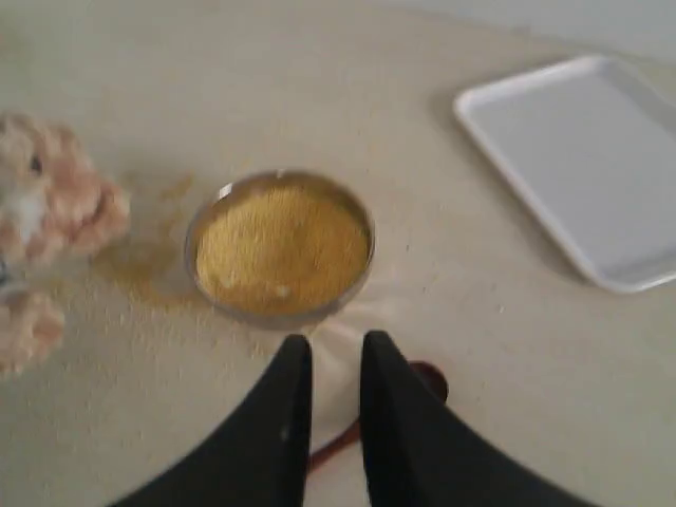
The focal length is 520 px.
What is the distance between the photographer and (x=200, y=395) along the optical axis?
37.5 cm

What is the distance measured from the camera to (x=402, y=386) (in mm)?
91

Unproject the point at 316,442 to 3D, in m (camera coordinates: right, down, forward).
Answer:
(-0.013, 0.140, 0.352)

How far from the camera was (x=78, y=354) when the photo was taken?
0.399 metres

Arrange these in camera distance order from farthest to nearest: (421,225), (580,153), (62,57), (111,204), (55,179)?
1. (62,57)
2. (580,153)
3. (421,225)
4. (111,204)
5. (55,179)

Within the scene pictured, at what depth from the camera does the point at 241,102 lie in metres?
0.590

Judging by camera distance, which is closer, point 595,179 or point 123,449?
point 123,449

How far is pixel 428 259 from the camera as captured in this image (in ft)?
1.447

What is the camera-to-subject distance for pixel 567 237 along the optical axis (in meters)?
0.447

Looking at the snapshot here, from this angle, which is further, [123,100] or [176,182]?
[123,100]

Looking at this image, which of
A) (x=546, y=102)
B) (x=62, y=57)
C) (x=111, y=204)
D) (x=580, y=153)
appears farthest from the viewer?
(x=62, y=57)

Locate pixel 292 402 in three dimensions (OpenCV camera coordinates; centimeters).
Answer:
(-0.7, 2.8, 8.6)

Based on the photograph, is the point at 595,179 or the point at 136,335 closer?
the point at 136,335

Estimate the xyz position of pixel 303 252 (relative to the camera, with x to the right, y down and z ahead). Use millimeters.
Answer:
(-25, 15, 408)

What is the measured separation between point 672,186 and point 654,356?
0.182m

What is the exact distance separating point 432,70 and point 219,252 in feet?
1.167

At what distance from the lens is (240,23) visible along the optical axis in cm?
69.6

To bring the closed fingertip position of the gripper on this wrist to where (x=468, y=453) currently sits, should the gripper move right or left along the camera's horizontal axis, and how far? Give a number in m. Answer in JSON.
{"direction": "right", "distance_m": 0.019}

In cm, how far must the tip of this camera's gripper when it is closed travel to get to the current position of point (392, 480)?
4.6

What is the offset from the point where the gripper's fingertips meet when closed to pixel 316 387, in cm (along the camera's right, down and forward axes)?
(-1.3, 7.8, 25.5)

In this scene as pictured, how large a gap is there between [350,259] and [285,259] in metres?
0.052

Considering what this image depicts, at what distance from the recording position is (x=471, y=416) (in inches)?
14.11

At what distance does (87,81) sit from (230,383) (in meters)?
0.439

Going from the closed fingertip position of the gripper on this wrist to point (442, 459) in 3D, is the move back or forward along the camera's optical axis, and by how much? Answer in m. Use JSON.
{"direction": "back", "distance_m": 0.050}

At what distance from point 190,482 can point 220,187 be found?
0.458m

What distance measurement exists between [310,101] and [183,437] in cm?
37.5

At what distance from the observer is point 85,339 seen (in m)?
0.407
